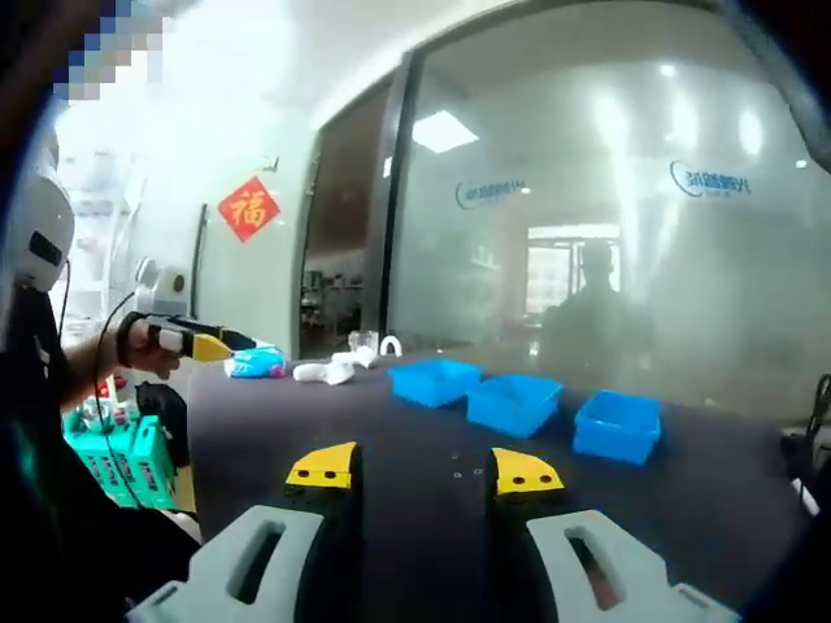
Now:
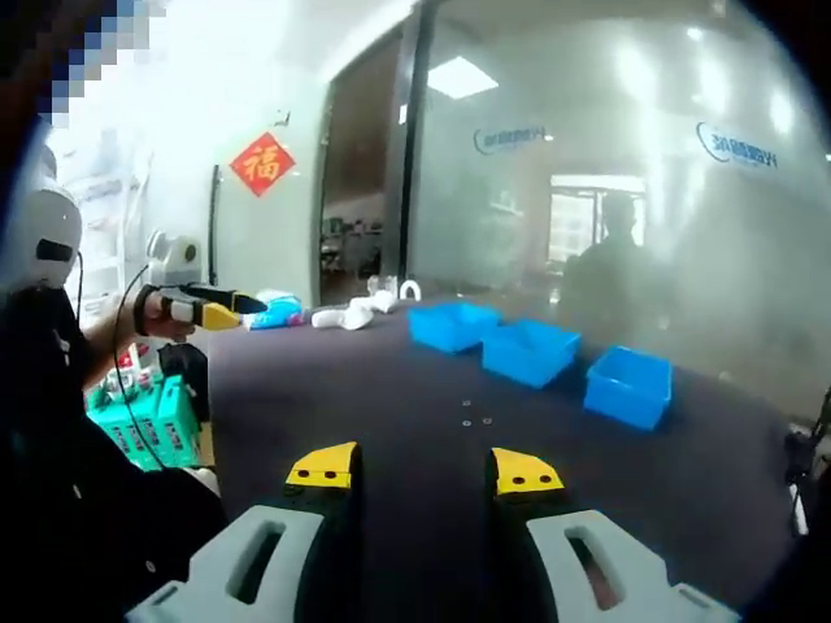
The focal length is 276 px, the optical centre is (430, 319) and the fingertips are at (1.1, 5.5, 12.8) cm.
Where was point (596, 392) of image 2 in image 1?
[584, 436]
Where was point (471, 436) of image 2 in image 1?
[463, 486]
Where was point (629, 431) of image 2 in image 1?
[620, 468]
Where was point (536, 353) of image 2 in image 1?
[521, 404]
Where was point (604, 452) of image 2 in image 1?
[598, 491]
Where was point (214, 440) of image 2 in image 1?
[195, 482]
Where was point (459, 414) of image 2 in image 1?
[448, 466]
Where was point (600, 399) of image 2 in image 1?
[589, 441]
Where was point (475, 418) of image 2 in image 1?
[466, 470]
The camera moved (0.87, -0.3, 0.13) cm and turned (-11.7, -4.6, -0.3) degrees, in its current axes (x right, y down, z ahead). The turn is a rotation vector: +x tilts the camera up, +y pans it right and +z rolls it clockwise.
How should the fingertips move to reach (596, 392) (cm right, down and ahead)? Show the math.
Same point in image 1: (584, 436)
Lens distortion: too large to triangulate
Depth: about 29.2 cm
Right of the camera: about 20.8 cm
Down from the camera: about 9.1 cm
From the fingertips = (right, down, depth) - fingertips = (20.8, 9.1, 29.2) - (1.1, 5.5, 12.8) = (19.7, 3.6, 16.4) cm
Would the fingertips close on that exact spot? no
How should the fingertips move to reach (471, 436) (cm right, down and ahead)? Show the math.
Same point in image 1: (463, 486)
Lens distortion: too large to triangulate
Depth: about 25.9 cm
Right of the camera: about 4.2 cm
Down from the camera: about 11.8 cm
From the fingertips = (right, down, depth) - fingertips = (4.2, 11.8, 25.9) - (1.1, 5.5, 12.8) = (3.1, 6.3, 13.1) cm
Would the fingertips close on that exact spot? no
